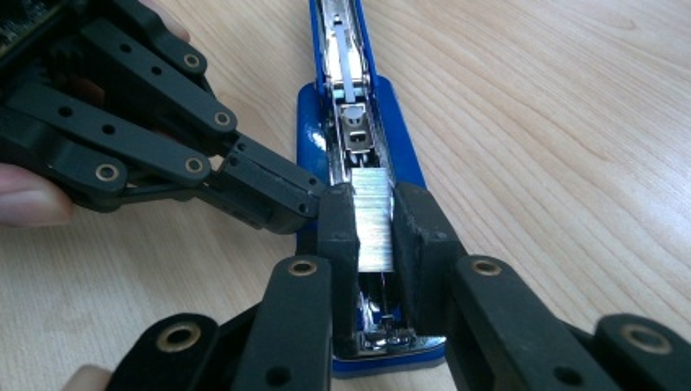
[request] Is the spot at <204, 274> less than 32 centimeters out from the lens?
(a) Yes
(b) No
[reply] a
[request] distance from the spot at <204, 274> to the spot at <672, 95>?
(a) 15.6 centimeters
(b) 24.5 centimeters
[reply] b
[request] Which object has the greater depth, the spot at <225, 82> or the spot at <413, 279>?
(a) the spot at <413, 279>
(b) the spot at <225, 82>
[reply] b
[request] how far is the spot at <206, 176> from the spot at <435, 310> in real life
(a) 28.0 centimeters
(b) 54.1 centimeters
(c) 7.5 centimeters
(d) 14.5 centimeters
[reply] c
